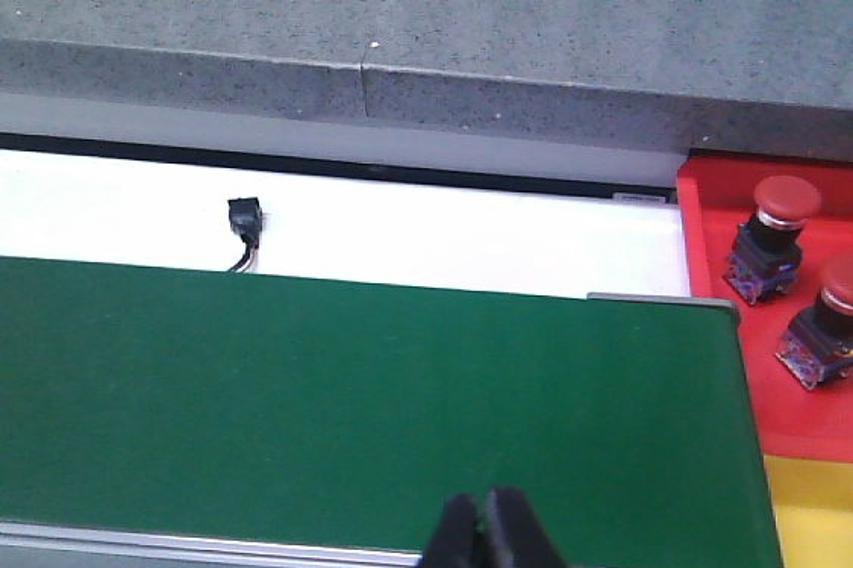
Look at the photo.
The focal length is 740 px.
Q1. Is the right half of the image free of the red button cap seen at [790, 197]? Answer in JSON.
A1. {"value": "no"}

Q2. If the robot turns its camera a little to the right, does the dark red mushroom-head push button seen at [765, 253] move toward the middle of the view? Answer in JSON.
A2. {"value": "yes"}

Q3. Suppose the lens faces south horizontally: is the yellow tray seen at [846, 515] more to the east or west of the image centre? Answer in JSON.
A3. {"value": "west"}

